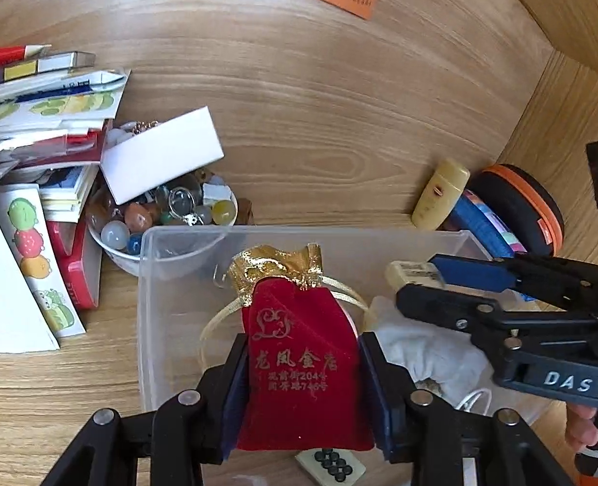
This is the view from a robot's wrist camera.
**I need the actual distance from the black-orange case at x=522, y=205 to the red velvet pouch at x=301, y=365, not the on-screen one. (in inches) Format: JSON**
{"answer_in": 14.5}

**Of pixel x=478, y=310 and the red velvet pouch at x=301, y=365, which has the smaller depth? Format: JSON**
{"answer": "red velvet pouch at x=301, y=365"}

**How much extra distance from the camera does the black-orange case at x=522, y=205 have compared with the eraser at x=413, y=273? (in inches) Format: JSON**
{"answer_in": 5.6}

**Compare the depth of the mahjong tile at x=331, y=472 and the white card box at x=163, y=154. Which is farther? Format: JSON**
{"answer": "white card box"}

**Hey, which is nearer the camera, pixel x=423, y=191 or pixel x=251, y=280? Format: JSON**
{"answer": "pixel x=251, y=280"}

